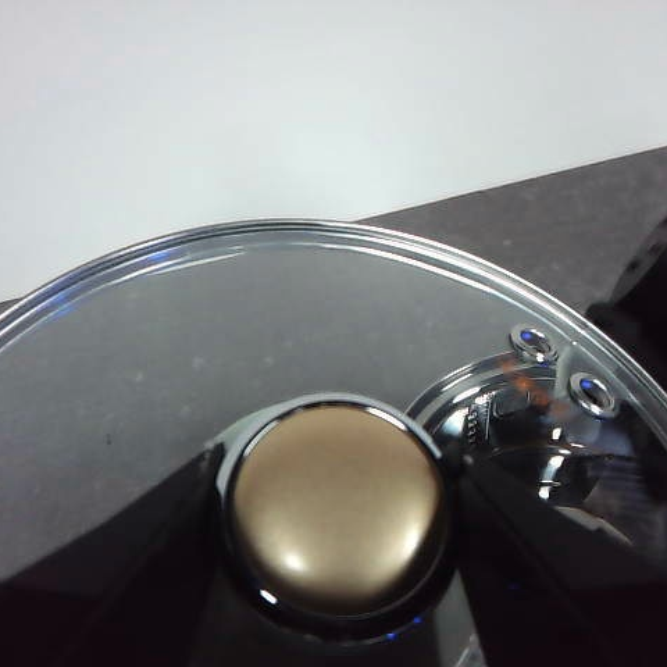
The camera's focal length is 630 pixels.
Q1. Considering the gripper fingers open to 1.9 cm, is the knob too wide to fit between them? Answer in JSON.
A1. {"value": true}

Q2. Given the location of the knob at <334, 514>, what camera-frame translation (left/right, up/down, forward/back) would bring the lid at <298, 416> to it? In centimetres, please. Positive means right and down and forward. Answer in JSON.
A2. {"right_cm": 0.7, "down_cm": 1.5, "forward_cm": -1.1}

